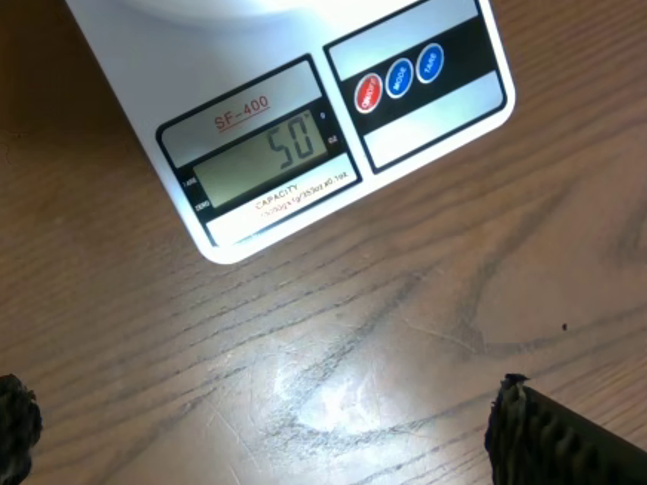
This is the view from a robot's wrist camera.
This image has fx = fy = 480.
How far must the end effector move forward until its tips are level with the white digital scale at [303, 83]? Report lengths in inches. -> It's 5 inches.
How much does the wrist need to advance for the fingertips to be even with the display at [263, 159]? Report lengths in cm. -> 12 centimeters from the fingertips.
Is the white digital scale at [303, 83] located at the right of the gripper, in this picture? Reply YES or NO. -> YES.
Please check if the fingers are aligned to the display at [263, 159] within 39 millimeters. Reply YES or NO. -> YES.
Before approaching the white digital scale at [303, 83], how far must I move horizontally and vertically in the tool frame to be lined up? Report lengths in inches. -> Move the gripper 1 inch right and 2 inches up.
